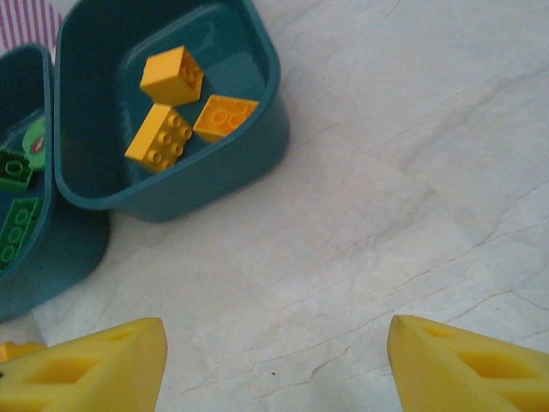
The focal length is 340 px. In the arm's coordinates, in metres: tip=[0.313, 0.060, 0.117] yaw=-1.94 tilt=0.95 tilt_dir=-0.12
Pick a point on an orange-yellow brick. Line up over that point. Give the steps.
Orange-yellow brick: pixel (224, 113)
Spot straight below the gripper: (339, 350)
Gap right in the image ≈ -0.066 m
Gap up in the image ≈ 0.163 m
Image right, in the arm's axes = (cos(yaw), sin(yaw)) = (cos(-1.94), sin(-1.94)) = (-0.361, -0.933)
Image up, in the arm's axes = (-sin(yaw), cos(yaw)) = (0.933, -0.361)
Move = gap right × image right + gap up × image up = -0.066 × (-0.361, -0.933) + 0.163 × (0.933, -0.361) = (0.176, 0.003) m
New position = tip + move = (0.313, 0.060) + (0.176, 0.003) = (0.489, 0.063) m
Distance to move = √(0.176² + 0.003²) = 0.176 m
Already lined up (within 0.02 m)? 0.176 ≥ 0.02, so no
